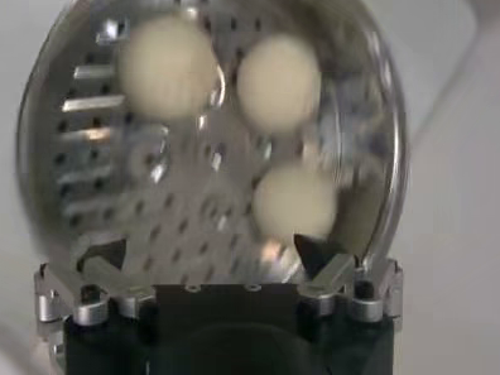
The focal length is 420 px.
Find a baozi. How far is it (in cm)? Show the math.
Location: (172, 65)
Endpoints: (153, 19), (182, 116)
Size in pixels = sqrt((182 - 153)**2 + (116 - 19)**2) = 101 px
Physical size ~ 7.4 cm
Depth = focal length * physical size / size in pixels = 420 * 7.4 / 101 = 30.8 cm
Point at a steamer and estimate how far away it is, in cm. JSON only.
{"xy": [46, 152], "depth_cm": 29.5}
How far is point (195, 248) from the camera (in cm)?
34.2
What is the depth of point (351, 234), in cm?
35.0
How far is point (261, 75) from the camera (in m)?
0.329
